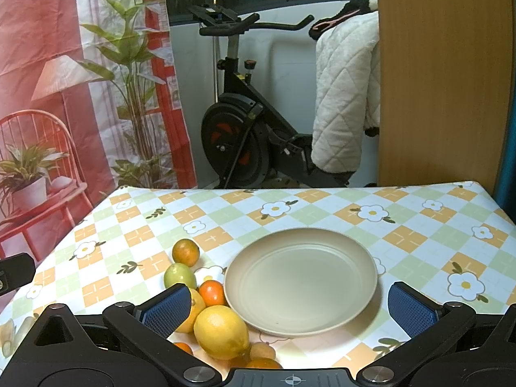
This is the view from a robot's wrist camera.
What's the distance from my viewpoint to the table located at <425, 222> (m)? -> about 0.494 m
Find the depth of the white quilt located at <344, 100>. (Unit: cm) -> about 83.7 cm
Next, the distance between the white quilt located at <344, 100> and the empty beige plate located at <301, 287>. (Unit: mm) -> about 633 mm
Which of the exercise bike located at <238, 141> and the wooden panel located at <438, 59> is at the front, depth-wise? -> the wooden panel
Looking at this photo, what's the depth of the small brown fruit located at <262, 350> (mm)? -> about 304 mm
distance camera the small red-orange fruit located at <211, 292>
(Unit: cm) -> about 36.3 cm
